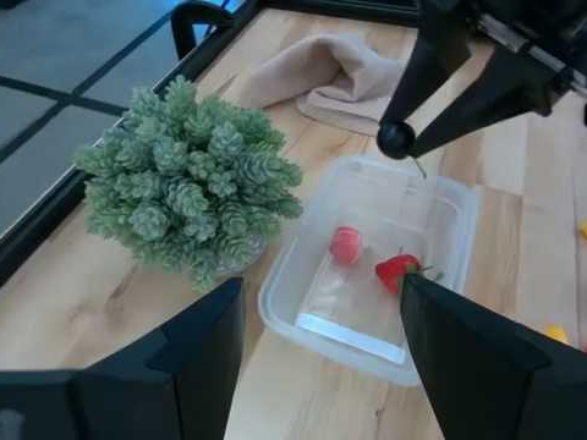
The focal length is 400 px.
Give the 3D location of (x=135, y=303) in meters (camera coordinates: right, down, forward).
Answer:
(-0.130, 0.069, 0.319)

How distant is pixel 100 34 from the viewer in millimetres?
2487

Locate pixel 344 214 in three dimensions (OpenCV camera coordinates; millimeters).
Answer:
(47, -5, 371)

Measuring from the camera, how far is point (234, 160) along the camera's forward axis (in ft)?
0.816

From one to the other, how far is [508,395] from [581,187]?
408 millimetres

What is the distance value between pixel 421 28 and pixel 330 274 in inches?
7.47

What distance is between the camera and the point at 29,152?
5.899 ft

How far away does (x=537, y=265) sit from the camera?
1.092 feet

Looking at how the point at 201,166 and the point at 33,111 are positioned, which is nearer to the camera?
the point at 201,166

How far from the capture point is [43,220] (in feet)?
1.177

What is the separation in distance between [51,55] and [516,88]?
9.222ft

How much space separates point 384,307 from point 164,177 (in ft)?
0.626

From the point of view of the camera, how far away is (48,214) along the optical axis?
14.31 inches

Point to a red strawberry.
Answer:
(396,271)

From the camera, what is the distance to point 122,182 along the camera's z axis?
244 millimetres

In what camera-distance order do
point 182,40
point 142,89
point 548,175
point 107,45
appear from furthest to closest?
point 107,45 > point 182,40 > point 548,175 > point 142,89

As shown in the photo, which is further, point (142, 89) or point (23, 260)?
point (23, 260)

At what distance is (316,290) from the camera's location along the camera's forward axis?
12.66 inches
